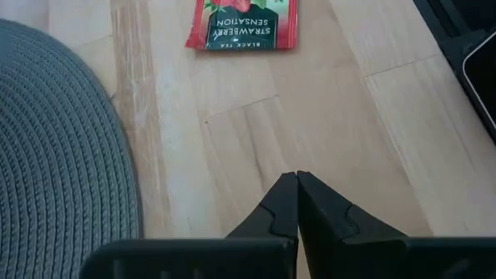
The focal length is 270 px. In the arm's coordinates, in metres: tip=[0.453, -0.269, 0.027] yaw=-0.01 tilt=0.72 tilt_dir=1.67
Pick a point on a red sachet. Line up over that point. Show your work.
Red sachet: at (242, 12)
Spot straight below the gripper: (294, 189)
Offset right in the image ≈ -0.028 m
Offset up in the image ≈ 0.107 m
Image right, in the arm's axes = (cos(yaw), sin(yaw)) = (cos(-0.01), sin(-0.01)) = (1.000, -0.010)
Image up, in the arm's axes = (-sin(yaw), cos(yaw)) = (0.010, 1.000)
Move = offset right * image right + offset up * image up = -0.028 * (1.000, -0.010) + 0.107 * (0.010, 1.000) = (-0.027, 0.107) m
New position = tip + move = (0.453, -0.269) + (-0.027, 0.107) = (0.426, -0.162) m
Distance to move = sqrt((-0.027)^2 + 0.107^2) = 0.110 m
Lined up before the move (within 0.02 m)? 0.110 >= 0.02, so no
